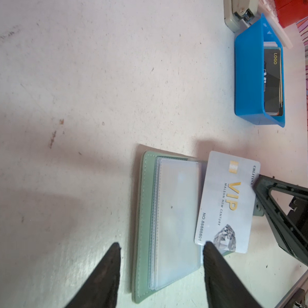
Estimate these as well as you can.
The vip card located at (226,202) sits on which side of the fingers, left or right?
Right.
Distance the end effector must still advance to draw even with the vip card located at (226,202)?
7.3cm.
